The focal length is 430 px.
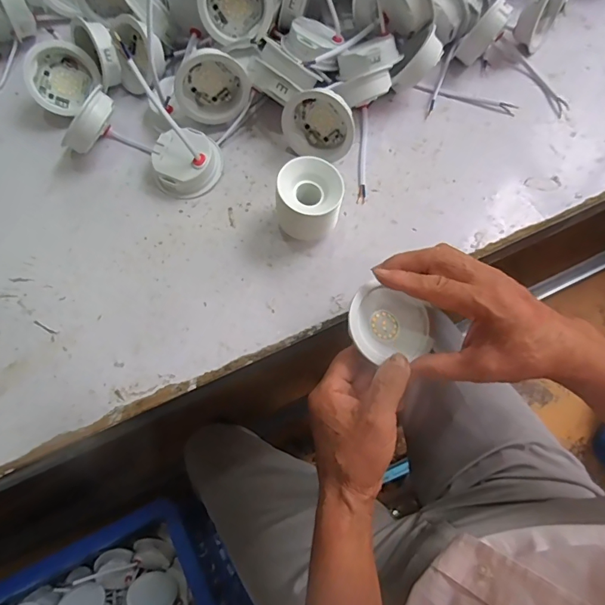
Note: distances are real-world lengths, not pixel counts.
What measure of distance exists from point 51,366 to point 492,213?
1.406 ft

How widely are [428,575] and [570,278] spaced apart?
3.126 feet

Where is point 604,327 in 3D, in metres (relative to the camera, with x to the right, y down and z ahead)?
(0.800, 0.066, 1.148)

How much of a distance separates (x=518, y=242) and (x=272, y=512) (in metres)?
0.392

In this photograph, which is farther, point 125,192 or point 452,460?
point 452,460

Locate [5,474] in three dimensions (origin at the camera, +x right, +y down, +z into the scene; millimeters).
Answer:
(-241, 139, 351)

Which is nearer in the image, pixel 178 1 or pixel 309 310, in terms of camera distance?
pixel 309 310

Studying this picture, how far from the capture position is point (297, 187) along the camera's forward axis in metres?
0.384

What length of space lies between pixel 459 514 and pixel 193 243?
0.390 metres

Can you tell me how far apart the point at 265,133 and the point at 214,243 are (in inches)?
5.44

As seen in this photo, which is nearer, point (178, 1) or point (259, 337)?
point (259, 337)

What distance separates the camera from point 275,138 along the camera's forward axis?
459 mm

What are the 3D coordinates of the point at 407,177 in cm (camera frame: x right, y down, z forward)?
(10.6, -12.6, 43.6)

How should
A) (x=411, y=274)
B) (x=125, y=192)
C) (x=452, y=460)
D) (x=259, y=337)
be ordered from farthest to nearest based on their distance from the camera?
1. (x=452, y=460)
2. (x=125, y=192)
3. (x=259, y=337)
4. (x=411, y=274)

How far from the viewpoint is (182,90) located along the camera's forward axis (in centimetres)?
42.5

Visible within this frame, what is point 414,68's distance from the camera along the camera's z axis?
0.430 m

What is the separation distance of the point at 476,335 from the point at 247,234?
0.230 metres

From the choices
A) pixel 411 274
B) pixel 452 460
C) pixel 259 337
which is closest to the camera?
pixel 411 274

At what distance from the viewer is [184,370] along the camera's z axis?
37.4 centimetres

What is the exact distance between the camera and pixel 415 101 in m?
0.471

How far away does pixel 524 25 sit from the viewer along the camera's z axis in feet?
1.512

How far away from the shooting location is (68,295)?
402mm

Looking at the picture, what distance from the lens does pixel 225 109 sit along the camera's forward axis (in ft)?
1.464
